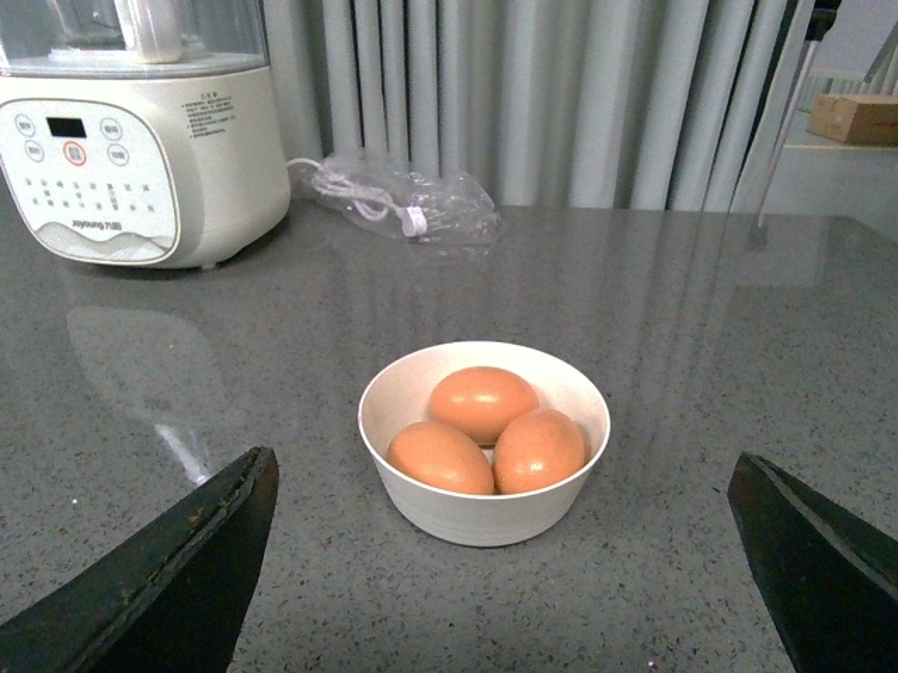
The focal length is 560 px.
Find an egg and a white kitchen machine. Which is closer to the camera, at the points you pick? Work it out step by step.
Egg: pixel (540, 449), depth ≈ 24.6 cm
White kitchen machine: pixel (142, 153), depth ≈ 42.7 cm
Depths: 24.6 < 42.7
Answer: egg
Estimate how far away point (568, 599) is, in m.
0.228
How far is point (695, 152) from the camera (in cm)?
66.5
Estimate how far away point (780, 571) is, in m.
0.087
